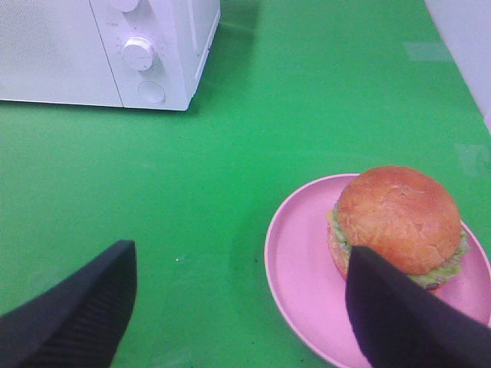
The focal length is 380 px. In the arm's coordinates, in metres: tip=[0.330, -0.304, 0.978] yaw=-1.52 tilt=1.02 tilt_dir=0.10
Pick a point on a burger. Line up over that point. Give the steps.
Burger: pixel (394, 218)
Spot straight below the gripper: below the image
Gap right in the image: about 0.102 m
Gap up in the image: about 0.095 m
Image right, in the arm's axes = (cos(yaw), sin(yaw)) = (cos(-1.52), sin(-1.52)) = (0.051, -0.999)
Image up, in the arm's axes = (-sin(yaw), cos(yaw)) = (0.999, 0.051)
Move = gap right * image right + gap up * image up = 0.102 * (0.051, -0.999) + 0.095 * (0.999, 0.051) = (0.100, -0.097) m
Target = tip + move = (0.330, -0.304) + (0.100, -0.097) = (0.430, -0.401) m
Distance to move = sqrt(0.100^2 + (-0.097)^2) = 0.139 m
Lined up to begin with (within 0.02 m)? 0.139 >= 0.02, so no
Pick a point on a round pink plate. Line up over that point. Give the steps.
Round pink plate: pixel (302, 261)
Spot straight below the gripper: below the image
Gap right in the image: about 0.043 m
Gap up in the image: about 0.109 m
Image right, in the arm's axes = (cos(yaw), sin(yaw)) = (cos(-1.52), sin(-1.52)) = (0.051, -0.999)
Image up, in the arm's axes = (-sin(yaw), cos(yaw)) = (0.999, 0.051)
Move = gap right * image right + gap up * image up = 0.043 * (0.051, -0.999) + 0.109 * (0.999, 0.051) = (0.111, -0.037) m
Target = tip + move = (0.330, -0.304) + (0.111, -0.037) = (0.441, -0.341) m
Distance to move = sqrt(0.111^2 + (-0.037)^2) = 0.117 m
Lined up to begin with (within 0.02 m)? 0.117 >= 0.02, so no
